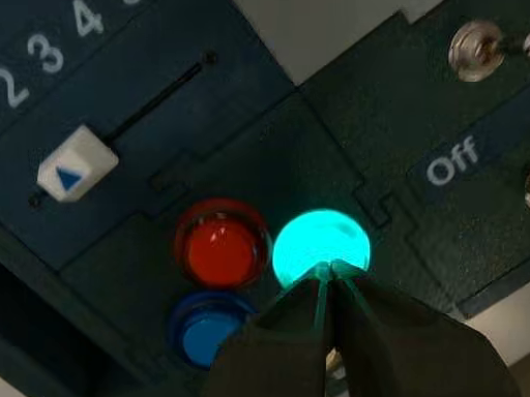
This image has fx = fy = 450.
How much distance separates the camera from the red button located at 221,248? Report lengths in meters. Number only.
0.143
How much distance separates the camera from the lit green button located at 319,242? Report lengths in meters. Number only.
0.147
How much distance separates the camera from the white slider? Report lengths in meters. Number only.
0.123
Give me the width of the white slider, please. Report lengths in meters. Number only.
0.014
